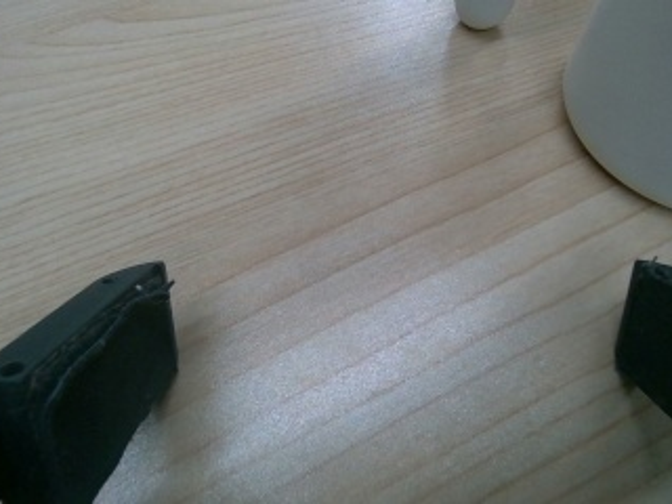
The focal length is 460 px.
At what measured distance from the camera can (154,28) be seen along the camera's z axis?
5.81 inches

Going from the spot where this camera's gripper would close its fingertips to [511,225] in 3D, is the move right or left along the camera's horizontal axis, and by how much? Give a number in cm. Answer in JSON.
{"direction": "right", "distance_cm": 3.4}

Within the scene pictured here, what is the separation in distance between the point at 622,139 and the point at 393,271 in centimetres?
6.8

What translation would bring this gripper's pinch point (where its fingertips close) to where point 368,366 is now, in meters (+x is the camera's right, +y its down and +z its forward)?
(-0.005, 0.019, -0.010)

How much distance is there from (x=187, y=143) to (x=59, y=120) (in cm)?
3.8

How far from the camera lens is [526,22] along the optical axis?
148mm

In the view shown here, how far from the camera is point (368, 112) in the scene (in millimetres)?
134

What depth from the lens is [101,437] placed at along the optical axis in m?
0.068

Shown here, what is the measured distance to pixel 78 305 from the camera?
70 mm

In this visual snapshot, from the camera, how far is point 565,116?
5.29 inches

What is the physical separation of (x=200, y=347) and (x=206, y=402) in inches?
0.49

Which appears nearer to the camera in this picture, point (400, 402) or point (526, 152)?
point (400, 402)

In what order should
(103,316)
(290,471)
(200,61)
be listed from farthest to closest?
(200,61) > (290,471) > (103,316)

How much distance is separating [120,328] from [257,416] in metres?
0.041

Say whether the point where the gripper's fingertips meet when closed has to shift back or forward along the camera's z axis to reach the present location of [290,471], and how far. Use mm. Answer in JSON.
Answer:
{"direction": "back", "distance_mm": 18}

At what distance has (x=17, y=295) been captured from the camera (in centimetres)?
11.0

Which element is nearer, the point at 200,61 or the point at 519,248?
the point at 519,248

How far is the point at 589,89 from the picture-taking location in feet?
0.389

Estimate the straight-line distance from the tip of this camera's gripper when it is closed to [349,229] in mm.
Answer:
17

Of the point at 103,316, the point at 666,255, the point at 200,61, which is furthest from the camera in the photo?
the point at 200,61

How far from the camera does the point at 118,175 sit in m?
0.123

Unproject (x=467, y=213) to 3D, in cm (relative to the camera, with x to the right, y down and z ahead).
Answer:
(3.5, -1.0, 12.1)

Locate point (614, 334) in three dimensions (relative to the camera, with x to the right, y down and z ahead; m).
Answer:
(0.067, 0.020, 0.107)

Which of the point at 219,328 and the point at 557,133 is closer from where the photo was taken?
the point at 219,328

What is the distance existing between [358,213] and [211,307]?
4.4 cm

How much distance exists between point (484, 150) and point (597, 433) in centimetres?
7.7

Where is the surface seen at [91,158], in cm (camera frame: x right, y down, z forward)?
(-6.7, -2.6, 12.6)
